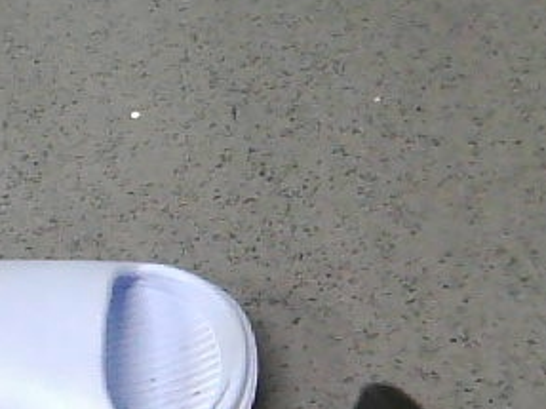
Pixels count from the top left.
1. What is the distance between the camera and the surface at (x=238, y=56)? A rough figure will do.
Approximately 48 centimetres.
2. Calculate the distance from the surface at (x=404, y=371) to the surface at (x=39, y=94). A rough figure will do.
I get 25 centimetres.
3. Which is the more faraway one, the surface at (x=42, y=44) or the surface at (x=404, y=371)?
The surface at (x=42, y=44) is further.
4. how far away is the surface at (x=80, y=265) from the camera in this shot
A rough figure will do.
I'd say 34 centimetres.
